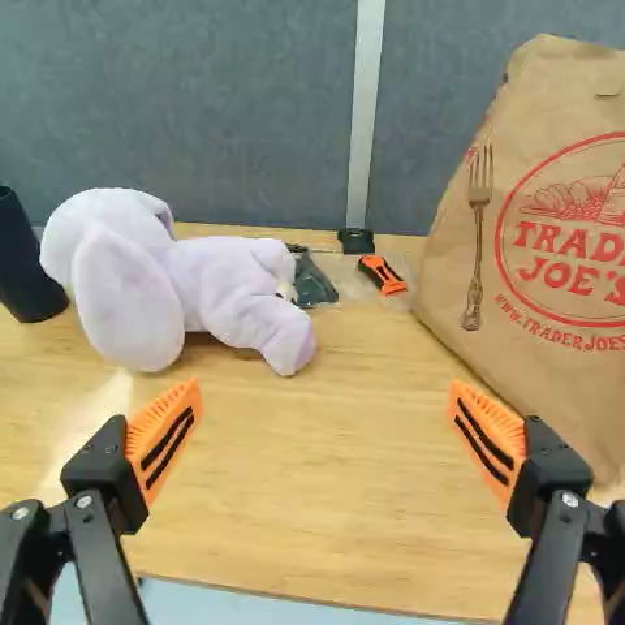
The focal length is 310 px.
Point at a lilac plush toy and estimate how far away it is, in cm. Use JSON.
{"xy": [146, 287], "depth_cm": 30.8}
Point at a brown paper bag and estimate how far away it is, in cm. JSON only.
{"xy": [589, 306], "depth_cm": 29.5}
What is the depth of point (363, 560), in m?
0.233
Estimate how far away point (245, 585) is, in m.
0.224
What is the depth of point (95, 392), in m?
0.366
